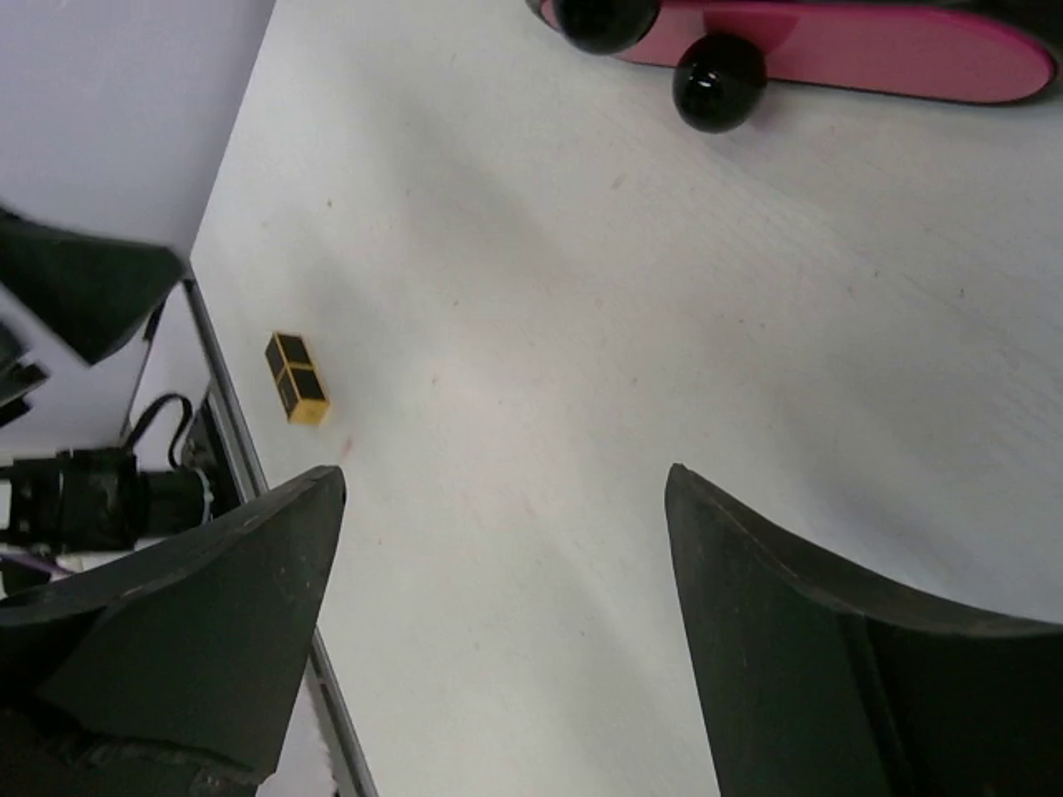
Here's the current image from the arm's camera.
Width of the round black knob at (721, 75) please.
Around 0.029 m across.

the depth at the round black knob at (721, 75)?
About 0.206 m from the camera.

